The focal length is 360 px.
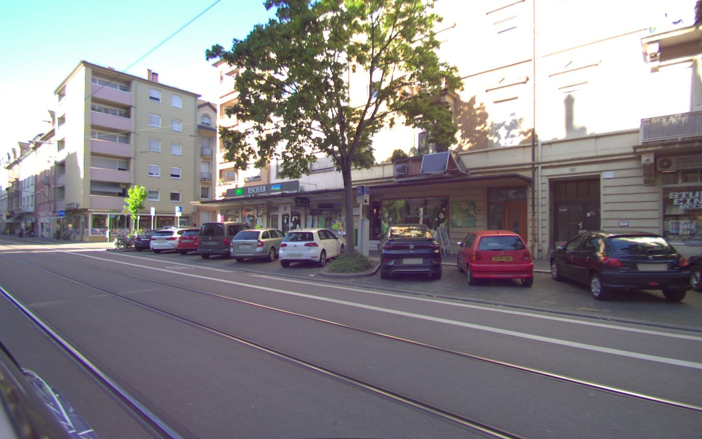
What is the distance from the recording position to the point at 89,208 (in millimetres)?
36814

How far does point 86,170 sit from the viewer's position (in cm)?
3671

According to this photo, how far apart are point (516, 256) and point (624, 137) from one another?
8.36 meters

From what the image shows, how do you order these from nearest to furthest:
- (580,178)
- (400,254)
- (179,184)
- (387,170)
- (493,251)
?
1. (493,251)
2. (400,254)
3. (580,178)
4. (387,170)
5. (179,184)

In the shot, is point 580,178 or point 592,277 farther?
point 580,178

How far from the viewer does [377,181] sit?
68.0 feet

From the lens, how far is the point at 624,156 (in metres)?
13.5

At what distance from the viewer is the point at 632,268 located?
287 inches

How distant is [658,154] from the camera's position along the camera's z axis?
12.8 meters

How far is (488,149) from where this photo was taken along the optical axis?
1669 centimetres

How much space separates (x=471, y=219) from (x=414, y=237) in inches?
247

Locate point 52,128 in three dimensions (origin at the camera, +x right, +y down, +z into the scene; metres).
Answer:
(-40.00, -11.91, 49.86)

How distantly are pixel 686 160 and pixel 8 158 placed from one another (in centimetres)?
10871

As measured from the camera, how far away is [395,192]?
19.7m

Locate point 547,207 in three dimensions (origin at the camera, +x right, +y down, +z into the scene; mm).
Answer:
(8383, -447, 15168)

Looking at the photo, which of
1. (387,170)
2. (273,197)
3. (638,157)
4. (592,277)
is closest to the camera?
(592,277)

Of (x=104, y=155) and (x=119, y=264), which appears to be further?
(x=104, y=155)

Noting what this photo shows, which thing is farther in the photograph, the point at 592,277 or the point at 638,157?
the point at 638,157

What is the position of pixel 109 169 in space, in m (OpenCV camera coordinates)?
(-25.71, -5.17, 39.69)

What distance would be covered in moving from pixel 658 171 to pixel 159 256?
22781mm

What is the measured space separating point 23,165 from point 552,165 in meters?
82.9

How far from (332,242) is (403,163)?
5.92 metres

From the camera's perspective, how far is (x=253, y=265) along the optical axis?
1545 cm
